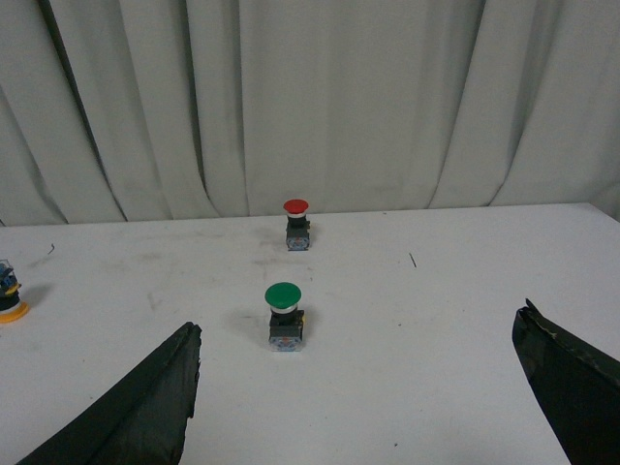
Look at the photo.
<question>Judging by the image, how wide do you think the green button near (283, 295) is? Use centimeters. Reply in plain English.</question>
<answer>For the green button near (283, 295), the width is 3.6 cm.</answer>
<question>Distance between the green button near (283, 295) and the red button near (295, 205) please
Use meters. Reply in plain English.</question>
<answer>The segment joining the green button near (283, 295) and the red button near (295, 205) has a length of 0.213 m.</answer>
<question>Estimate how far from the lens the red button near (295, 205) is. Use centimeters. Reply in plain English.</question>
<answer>The red button near (295, 205) appears at a camera distance of 58.5 cm.</answer>
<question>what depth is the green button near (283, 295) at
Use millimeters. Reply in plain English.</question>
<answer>The green button near (283, 295) sits 402 mm from the camera.</answer>
